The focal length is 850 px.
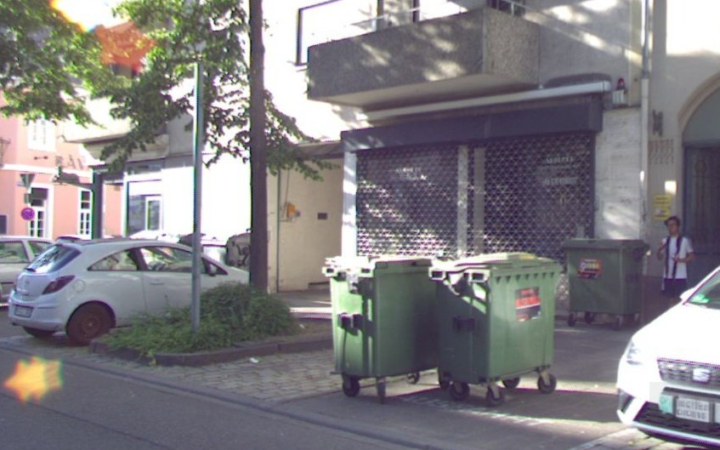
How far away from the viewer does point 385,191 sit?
56.4 ft

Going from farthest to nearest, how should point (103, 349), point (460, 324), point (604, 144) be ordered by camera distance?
point (604, 144), point (103, 349), point (460, 324)

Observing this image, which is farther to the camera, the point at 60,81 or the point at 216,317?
the point at 60,81

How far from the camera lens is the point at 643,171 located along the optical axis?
12.8 metres

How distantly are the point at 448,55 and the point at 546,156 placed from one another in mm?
2330

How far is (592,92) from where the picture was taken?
1331 cm

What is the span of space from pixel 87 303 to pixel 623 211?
8.07m

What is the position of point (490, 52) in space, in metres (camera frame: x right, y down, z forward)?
(2.15, -2.74, 13.62)

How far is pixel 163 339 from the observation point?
35.6ft

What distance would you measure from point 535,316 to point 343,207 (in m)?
10.6

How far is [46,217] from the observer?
4192 centimetres

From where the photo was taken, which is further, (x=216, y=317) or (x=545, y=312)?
(x=216, y=317)

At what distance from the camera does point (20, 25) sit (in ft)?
59.3

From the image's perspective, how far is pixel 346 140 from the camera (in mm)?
17628

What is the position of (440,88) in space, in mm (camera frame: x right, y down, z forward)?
(1446, -2328, 14823)

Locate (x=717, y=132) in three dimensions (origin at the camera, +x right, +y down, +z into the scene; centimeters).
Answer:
(541, -136, 1224)

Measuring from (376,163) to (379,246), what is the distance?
1.89m

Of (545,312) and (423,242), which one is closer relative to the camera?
(545,312)

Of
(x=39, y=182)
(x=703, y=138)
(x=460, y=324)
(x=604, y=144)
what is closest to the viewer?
(x=460, y=324)

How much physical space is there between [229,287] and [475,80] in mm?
5101

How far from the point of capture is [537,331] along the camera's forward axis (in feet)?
25.8

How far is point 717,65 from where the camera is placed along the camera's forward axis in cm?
1203

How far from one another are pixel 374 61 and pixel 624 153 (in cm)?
494
